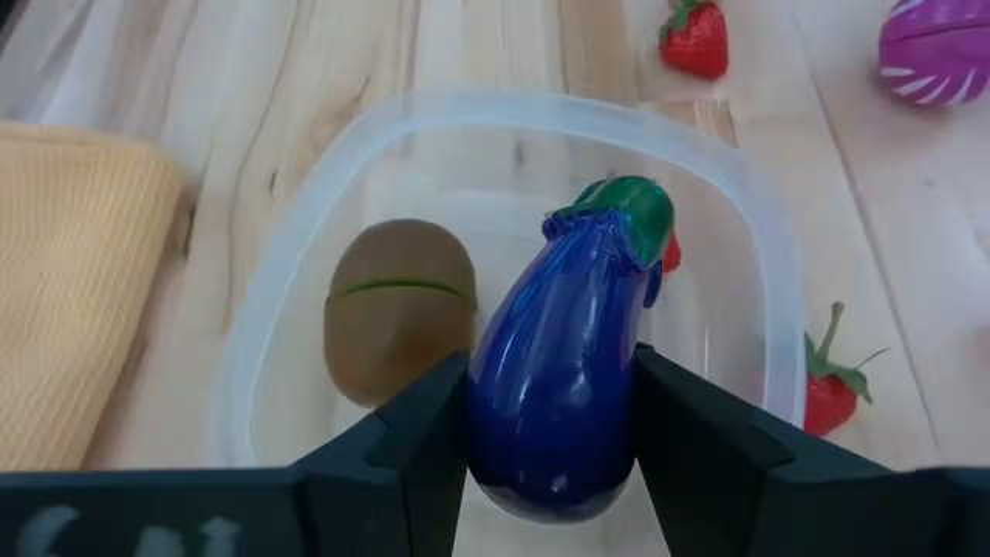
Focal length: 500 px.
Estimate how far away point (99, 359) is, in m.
0.189
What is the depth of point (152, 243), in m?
0.212
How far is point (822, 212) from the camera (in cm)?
21.6
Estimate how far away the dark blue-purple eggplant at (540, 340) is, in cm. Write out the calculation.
Actual span ≈ 2.6 cm
Endpoints: (485, 331), (631, 356)
Span in pixels = √((631 - 485)² + (356 - 331)²) = 148 px
Depth = focal length × actual span / span in pixels = 500 × 2.6 / 148 = 8.8 cm
